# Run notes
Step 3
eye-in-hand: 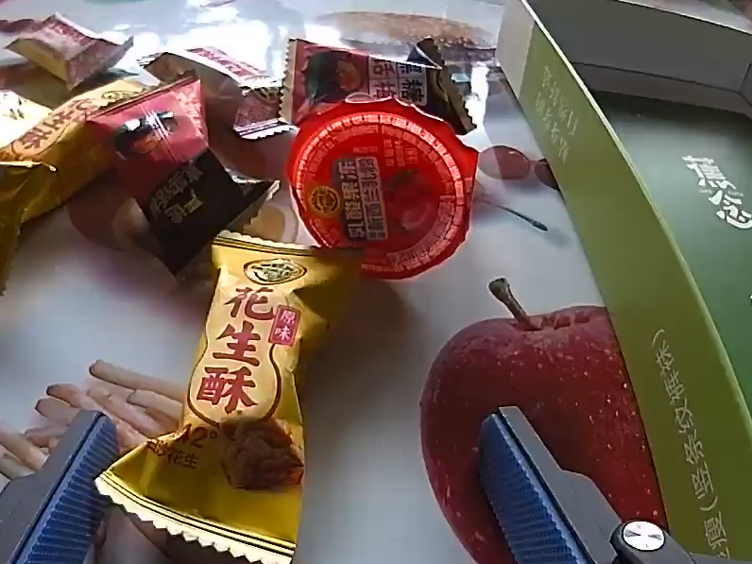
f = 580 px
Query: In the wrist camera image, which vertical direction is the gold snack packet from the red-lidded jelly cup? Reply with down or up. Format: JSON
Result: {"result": "down"}
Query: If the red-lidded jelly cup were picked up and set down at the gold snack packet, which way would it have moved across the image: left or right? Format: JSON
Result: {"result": "left"}
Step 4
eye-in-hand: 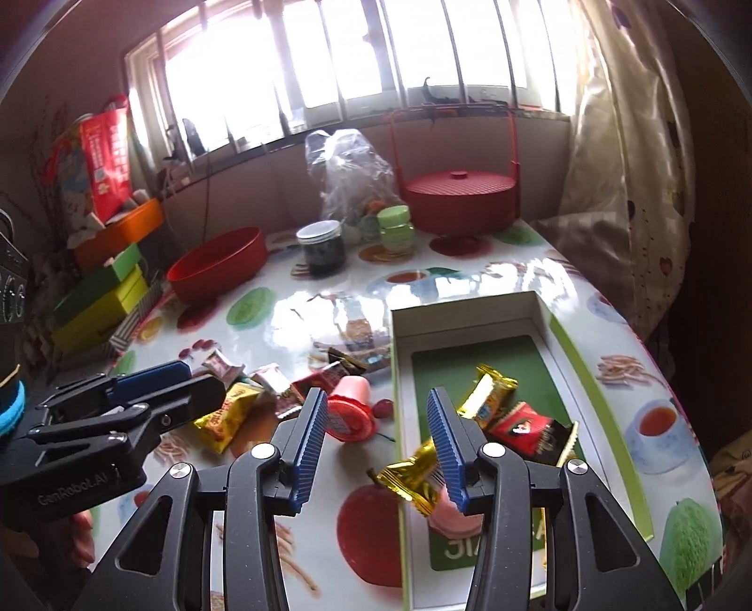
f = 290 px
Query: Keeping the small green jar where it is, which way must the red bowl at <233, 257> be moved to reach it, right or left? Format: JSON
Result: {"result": "right"}
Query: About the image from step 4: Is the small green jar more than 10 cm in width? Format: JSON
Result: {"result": false}
